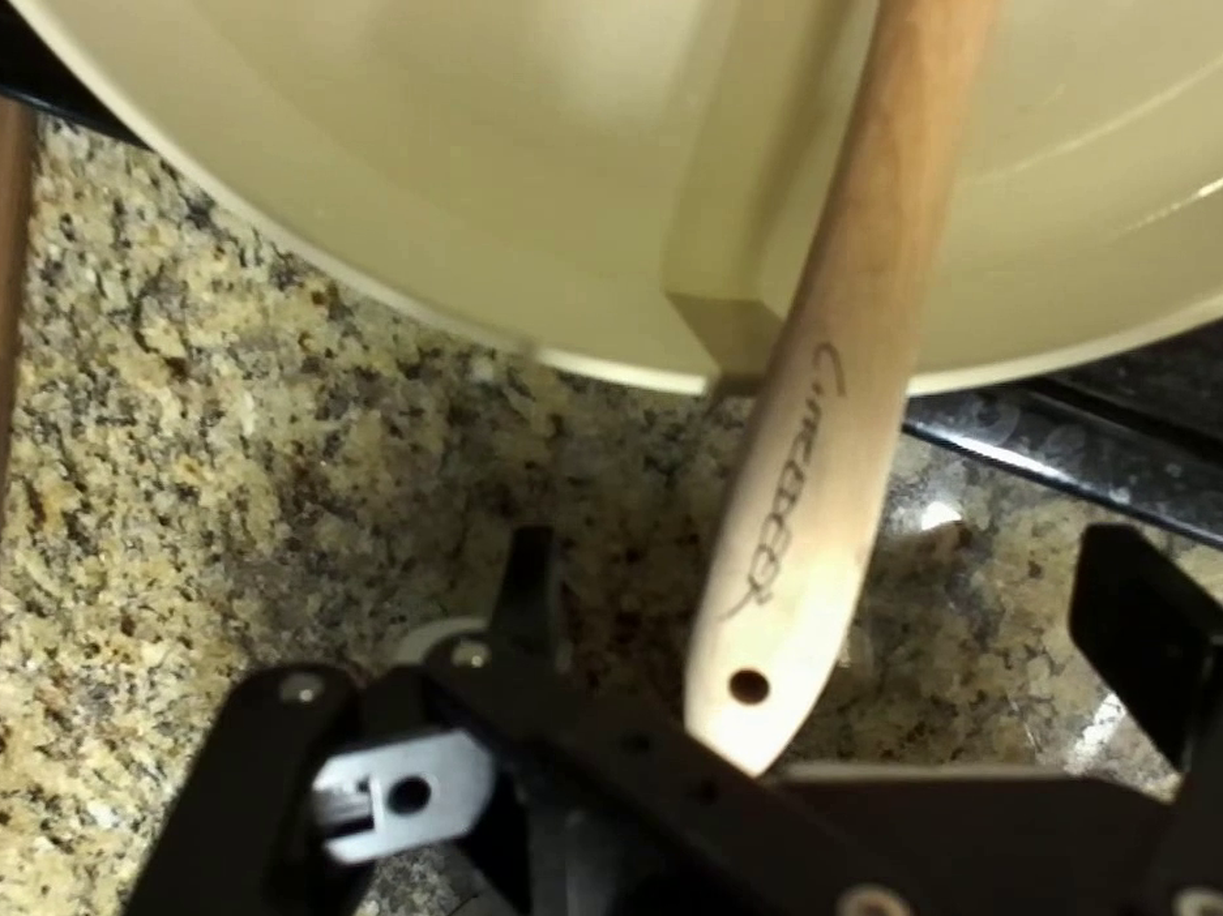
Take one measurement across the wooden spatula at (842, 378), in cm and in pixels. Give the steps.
Actual size ≈ 1.9 cm
Edge pixels: (771, 359), (904, 395)
Apparent size = √((904 − 771)² + (395 − 359)²) = 138 px
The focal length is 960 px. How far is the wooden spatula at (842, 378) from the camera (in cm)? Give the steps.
Depth = focal length × actual size ÷ apparent size = 960 × 1.9 ÷ 138 = 13.2 cm
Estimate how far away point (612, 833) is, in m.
0.09
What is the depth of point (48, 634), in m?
0.34
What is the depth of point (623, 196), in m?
0.18
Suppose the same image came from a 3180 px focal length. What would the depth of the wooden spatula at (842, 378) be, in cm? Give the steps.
Depth = focal length × actual size ÷ apparent size = 3180 × 1.9 ÷ 138 = 43.8 cm
